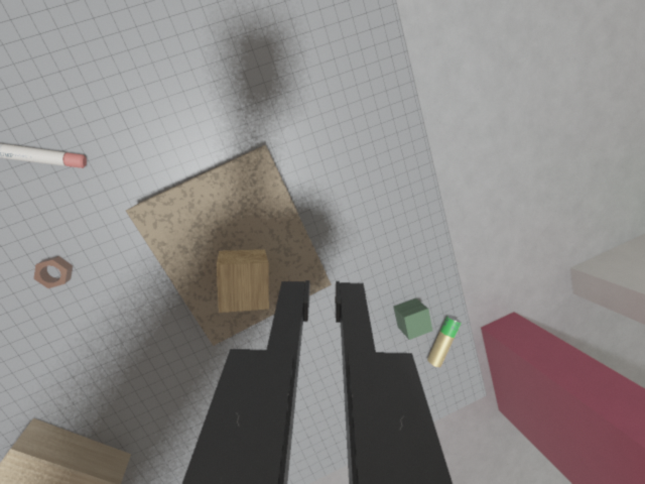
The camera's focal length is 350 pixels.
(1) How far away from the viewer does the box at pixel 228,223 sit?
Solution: Approx. 24.7 cm
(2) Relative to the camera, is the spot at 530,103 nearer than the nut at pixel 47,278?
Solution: No
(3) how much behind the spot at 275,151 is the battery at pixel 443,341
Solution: Approx. 6.9 cm
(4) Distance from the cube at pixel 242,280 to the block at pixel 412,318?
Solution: Approx. 16.3 cm
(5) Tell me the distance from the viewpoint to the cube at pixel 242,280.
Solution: Approx. 22.6 cm
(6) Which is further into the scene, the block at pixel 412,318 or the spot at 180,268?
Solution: The block at pixel 412,318
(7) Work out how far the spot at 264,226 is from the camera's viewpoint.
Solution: Approx. 25.3 cm
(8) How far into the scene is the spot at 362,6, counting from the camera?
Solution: Approx. 26.0 cm
